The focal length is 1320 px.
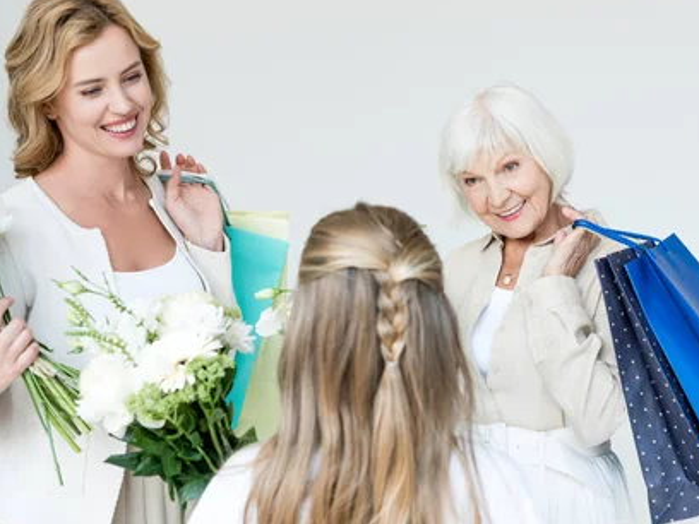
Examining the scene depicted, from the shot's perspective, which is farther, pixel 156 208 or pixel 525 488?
pixel 156 208

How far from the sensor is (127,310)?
2.22m

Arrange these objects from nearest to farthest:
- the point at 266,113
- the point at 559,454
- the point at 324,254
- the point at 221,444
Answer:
the point at 324,254 < the point at 221,444 < the point at 559,454 < the point at 266,113

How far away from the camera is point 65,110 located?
2.51 m

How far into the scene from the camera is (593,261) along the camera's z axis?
2.57 metres

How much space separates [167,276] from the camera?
99.3 inches

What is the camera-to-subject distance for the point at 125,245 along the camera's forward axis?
2.54 metres

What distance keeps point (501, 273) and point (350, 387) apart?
3.27 ft

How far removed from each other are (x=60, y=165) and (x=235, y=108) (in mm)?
3165

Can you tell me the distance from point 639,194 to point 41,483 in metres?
3.91

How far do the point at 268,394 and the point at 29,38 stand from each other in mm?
832

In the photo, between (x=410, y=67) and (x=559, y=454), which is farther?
(x=410, y=67)

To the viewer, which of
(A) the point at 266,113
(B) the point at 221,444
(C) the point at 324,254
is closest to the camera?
(C) the point at 324,254

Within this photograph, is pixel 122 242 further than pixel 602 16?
No

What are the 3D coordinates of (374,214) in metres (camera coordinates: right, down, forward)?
(0.03, -0.07, 1.85)

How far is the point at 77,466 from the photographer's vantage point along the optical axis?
236 centimetres

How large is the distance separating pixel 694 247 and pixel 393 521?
4300mm

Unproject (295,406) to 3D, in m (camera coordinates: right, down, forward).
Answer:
(-0.08, 0.21, 1.87)

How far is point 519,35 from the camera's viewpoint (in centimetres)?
573

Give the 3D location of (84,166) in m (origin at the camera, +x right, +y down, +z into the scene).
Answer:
(-0.52, -0.19, 2.57)

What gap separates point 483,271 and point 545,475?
455mm

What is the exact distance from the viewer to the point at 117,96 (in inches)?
97.9

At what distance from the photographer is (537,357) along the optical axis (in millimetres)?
2504
